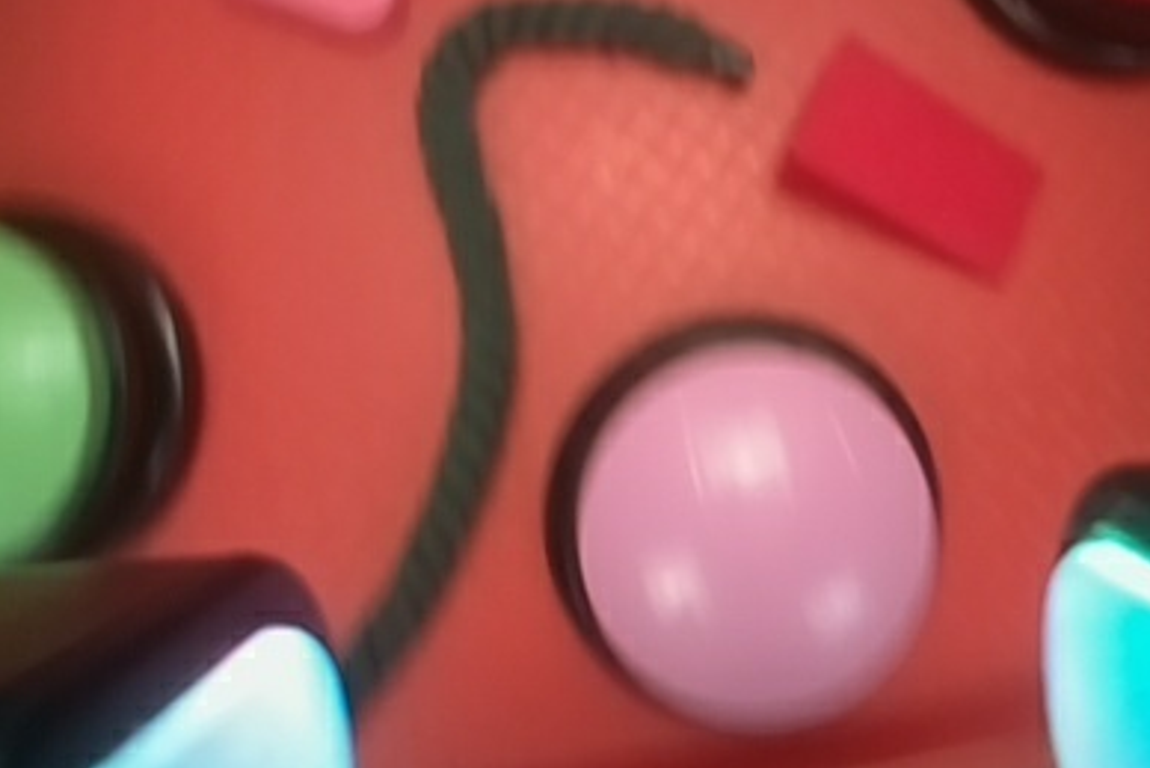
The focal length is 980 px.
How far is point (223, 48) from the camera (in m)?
0.23
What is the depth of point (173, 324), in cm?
21.7
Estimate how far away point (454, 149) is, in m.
0.23
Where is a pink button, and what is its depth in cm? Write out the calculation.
Pixel: (757, 514)
Edge pixels: (755, 336), (755, 730)
Apparent size = 730 - 336 = 394 px
Real size ~ 7.7 cm
Distance = focal length * real size / apparent size = 980 * 7.7 / 394 = 19.2 cm
